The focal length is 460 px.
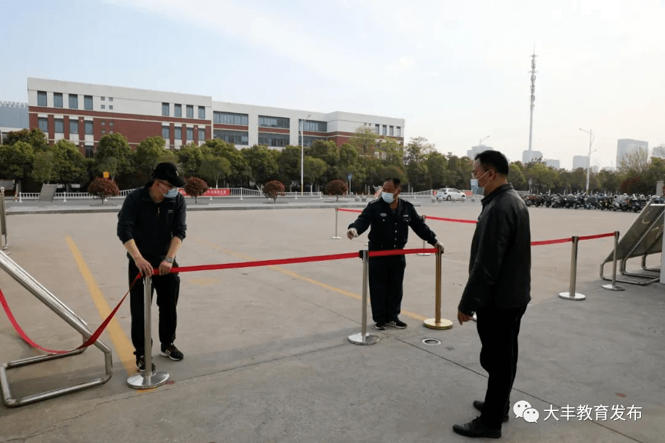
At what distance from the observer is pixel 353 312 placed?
604 centimetres

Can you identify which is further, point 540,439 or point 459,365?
point 459,365

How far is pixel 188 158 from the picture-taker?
52281 millimetres

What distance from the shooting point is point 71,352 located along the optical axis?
4.37 meters

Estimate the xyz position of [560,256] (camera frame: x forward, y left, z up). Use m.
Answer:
(10.85, -5.40, -0.83)

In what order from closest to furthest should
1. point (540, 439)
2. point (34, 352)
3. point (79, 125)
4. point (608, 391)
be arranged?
point (540, 439)
point (608, 391)
point (34, 352)
point (79, 125)

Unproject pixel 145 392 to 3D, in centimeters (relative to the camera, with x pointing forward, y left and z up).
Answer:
(366, 150, -137)

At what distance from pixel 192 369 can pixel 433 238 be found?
116 inches

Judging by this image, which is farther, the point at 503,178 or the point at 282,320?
the point at 282,320

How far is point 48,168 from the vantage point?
145 ft

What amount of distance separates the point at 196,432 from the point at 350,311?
321 cm

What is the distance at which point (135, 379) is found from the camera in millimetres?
3855

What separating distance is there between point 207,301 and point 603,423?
492 cm

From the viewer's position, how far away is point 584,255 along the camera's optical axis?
1111cm

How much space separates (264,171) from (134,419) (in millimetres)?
56507

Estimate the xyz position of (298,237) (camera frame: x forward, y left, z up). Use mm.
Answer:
(13969, 1025, -498)

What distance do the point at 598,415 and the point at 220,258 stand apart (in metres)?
8.10

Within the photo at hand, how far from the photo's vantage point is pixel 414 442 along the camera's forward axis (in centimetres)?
297

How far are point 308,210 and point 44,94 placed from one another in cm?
5436

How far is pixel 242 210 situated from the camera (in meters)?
27.6

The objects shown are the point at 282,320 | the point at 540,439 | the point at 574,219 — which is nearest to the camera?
the point at 540,439

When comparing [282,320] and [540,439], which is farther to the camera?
[282,320]

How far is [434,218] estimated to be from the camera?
442 inches
